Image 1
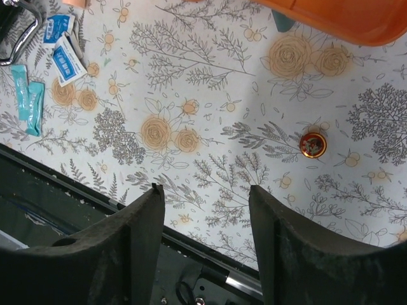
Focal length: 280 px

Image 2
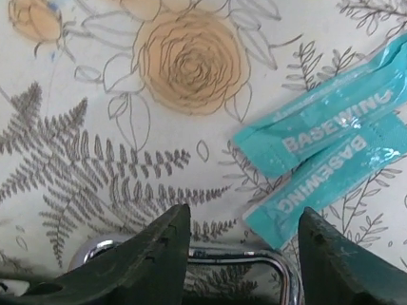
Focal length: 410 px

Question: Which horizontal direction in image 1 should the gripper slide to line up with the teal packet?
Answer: left

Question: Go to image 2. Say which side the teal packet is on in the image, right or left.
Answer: right

